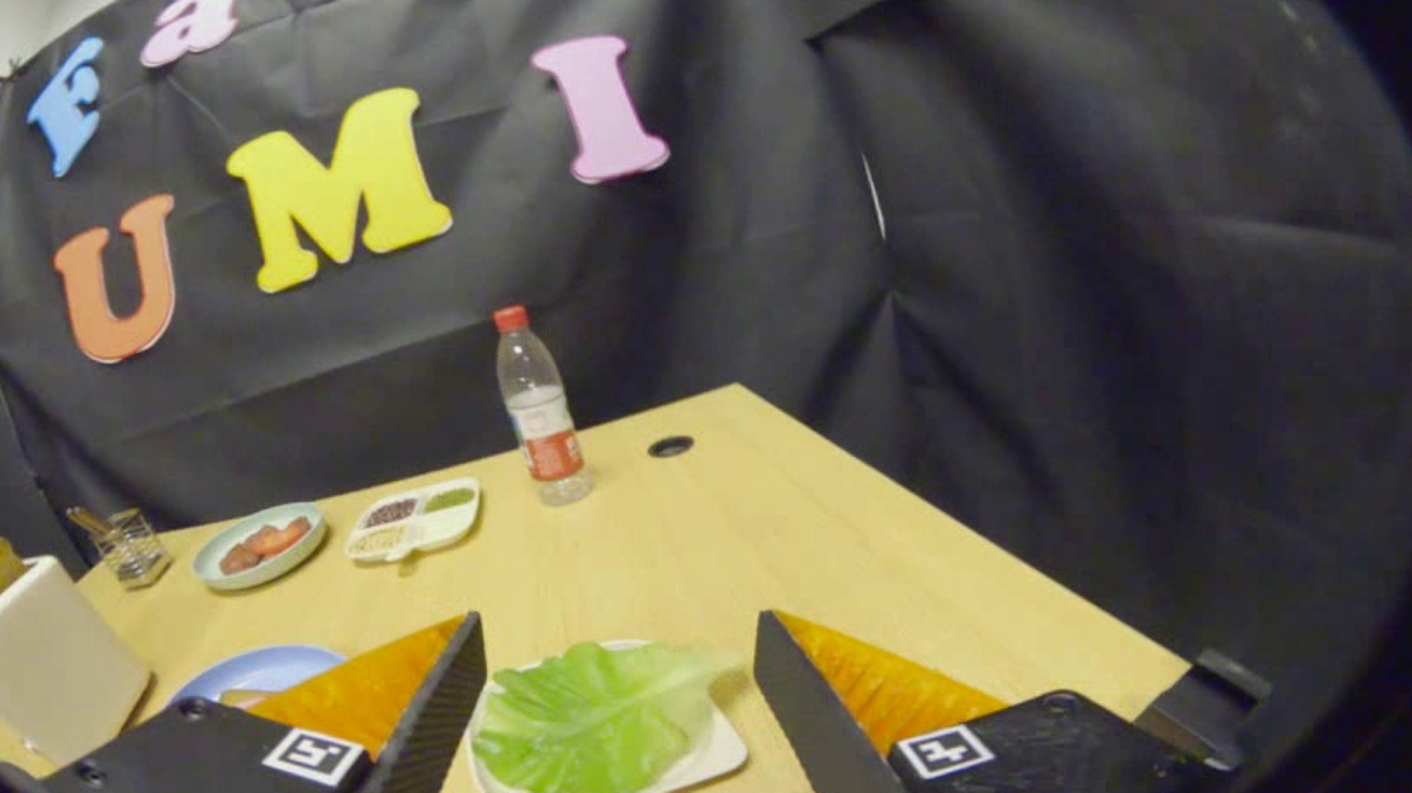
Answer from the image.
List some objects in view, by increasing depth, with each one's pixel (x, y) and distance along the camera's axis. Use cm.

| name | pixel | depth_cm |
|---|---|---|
| blue plate | [269, 669] | 31.1 |
| plastic bottle | [531, 385] | 56.1 |
| white divided dish | [399, 525] | 57.4 |
| yellow foam letter | [375, 163] | 81.6 |
| pink foam letter | [614, 144] | 89.1 |

